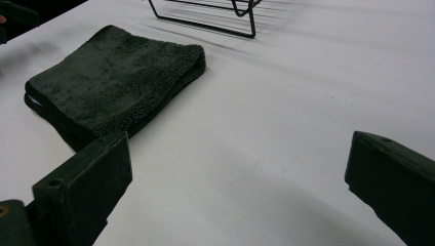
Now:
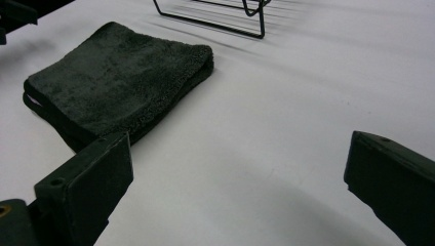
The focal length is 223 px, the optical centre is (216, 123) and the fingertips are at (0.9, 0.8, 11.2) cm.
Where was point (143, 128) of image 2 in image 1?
[136, 124]
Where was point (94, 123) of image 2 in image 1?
[90, 120]
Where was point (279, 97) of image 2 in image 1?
[268, 94]
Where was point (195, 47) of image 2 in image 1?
[188, 47]
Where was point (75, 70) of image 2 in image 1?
[74, 71]
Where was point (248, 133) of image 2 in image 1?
[237, 128]
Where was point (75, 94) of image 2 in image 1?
[73, 94]
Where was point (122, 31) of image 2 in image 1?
[119, 34]
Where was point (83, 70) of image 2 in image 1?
[81, 71]
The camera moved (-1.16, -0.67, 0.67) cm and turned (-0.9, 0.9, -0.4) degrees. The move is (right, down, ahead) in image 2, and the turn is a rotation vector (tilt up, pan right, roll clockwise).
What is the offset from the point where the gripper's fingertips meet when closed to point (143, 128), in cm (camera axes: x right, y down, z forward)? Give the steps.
Match in image 1: (136, 124)
Lens distortion: small
Corrected for the turn = (136, 124) rotated by (0.9, -0.9, 0.4) degrees = (132, 120)
Shift in x = 132 − 143 = -11 px
Pixels from centre = 132 − 216 = -84 px
Depth = (focal length × move right − pixels from centre × move ahead) ÷ shift = (223 × (-1.16) − (-84) × 0.67) ÷ (-11) = (-258.68 − (-56.28)) ÷ (-11) = -202.4 ÷ (-11) = 18.4 cm
Right of the camera = (x − centre x) × depth ÷ focal length = (143 − 216) × 18.4 ÷ 223 = -6.0 cm
Down from the camera = (y − centre y) × depth ÷ focal length = (128 − 123) × 18.4 ÷ 223 = 0.4 cm
From the fingertips = (right, down, depth) − fingertips = (-6.0, 0.4, 18.4) − (0.9, 0.8, 11.2) = (-6.9, -0.4, 7.2) cm
Would the fingertips close on that exact spot? no
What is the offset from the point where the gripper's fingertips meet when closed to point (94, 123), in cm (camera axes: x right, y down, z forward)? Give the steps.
Match in image 1: (90, 120)
Lens distortion: small
Corrected for the turn = (90, 120) rotated by (0.9, -0.9, 0.4) degrees = (85, 116)
Shift in x = 85 − 94 = -9 px, too small to triangulate
Depth ≈ 19.1 cm
Right of the camera = (x − centre x) × depth ÷ focal length = (94 − 216) × 19.1 ÷ 223 = -10.4 cm
Down from the camera = (y − centre y) × depth ÷ focal length = (123 − 123) × 19.1 ÷ 223 = 0.0 cm
From the fingertips = (right, down, depth) − fingertips = (-10.4, 0.0, 19.1) − (0.9, 0.8, 11.2) = (-11.3, -0.8, 7.9) cm
Would the fingertips close on that exact spot? no
